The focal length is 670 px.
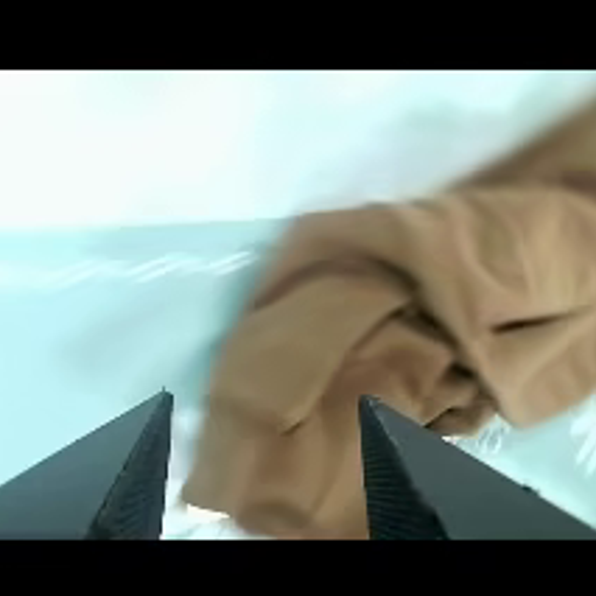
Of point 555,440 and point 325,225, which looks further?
point 555,440

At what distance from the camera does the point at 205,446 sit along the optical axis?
306 mm

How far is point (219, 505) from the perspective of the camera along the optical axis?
0.30m

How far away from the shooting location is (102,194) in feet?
0.84

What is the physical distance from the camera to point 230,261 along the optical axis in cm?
29.3

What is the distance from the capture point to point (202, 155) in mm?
273

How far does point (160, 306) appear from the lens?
0.921ft

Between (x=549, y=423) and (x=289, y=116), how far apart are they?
28.2 cm

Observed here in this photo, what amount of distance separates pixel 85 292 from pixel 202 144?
0.08 metres

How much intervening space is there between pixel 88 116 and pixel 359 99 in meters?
0.12

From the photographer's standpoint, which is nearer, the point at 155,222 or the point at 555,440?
the point at 155,222

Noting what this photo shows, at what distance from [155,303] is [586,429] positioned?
0.34 metres

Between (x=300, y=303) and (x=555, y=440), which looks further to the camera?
(x=555, y=440)

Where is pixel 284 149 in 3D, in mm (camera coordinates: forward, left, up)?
(292, 6, 64)

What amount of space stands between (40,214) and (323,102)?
0.424 feet

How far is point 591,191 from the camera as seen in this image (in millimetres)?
383

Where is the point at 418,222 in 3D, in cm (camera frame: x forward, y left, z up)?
(32.7, -5.8, 3.6)

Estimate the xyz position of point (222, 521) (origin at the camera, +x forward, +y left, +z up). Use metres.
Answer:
(0.324, 0.037, -0.109)

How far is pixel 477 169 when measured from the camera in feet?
1.16

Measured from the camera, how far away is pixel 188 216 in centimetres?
27.7

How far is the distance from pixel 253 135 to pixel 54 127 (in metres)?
0.08
